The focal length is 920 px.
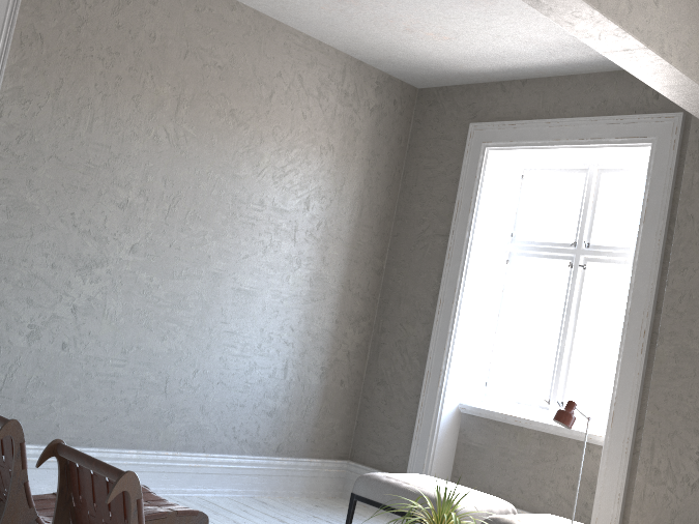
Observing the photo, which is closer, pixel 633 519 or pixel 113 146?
pixel 633 519

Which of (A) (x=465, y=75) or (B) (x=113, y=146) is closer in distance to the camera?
(B) (x=113, y=146)

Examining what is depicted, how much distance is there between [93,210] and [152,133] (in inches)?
24.6

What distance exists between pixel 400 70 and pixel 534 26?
1663 millimetres

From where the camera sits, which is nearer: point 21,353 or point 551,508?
point 21,353

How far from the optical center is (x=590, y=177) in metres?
6.45

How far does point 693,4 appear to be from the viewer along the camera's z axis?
171 inches

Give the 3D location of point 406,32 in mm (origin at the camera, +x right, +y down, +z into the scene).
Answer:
(384, -1543, 6150)

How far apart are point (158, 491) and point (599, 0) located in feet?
13.5

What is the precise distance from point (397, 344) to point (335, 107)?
1853mm

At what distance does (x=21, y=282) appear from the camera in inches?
213

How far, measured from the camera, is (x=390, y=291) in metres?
7.19

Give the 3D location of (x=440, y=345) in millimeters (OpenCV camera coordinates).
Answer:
(666, 608, 6666)

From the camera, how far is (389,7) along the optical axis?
5.76m

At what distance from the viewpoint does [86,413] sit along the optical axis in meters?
5.72

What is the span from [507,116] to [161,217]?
257 centimetres

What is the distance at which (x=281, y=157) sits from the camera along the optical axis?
6.55 m

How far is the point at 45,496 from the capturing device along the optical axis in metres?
4.08

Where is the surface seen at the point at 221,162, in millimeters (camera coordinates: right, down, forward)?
(-853, -669, 6226)

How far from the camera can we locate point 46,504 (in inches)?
157

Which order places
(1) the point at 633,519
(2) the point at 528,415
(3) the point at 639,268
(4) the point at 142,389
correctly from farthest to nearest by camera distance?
(2) the point at 528,415
(4) the point at 142,389
(3) the point at 639,268
(1) the point at 633,519

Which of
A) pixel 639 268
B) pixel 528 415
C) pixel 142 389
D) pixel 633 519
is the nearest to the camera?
pixel 633 519

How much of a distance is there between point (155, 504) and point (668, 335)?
2.95 m
